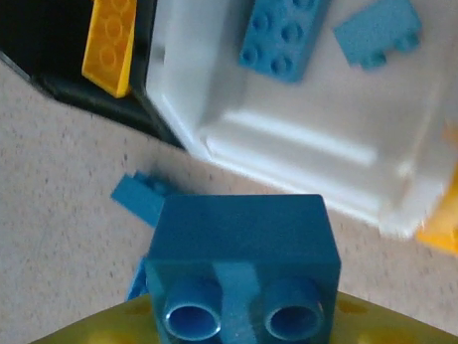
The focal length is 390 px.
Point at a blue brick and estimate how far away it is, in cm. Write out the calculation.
Location: (244, 266)
Edge pixels: (152, 297), (335, 297)
Size in the image = 335 - 152 = 183 px
Physical size ≈ 3.1 cm
Distance = focal length * physical size / size in the image = 390 * 3.1 / 183 = 6.6 cm
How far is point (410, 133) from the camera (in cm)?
19.3
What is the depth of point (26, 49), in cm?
22.8
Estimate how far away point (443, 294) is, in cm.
20.6
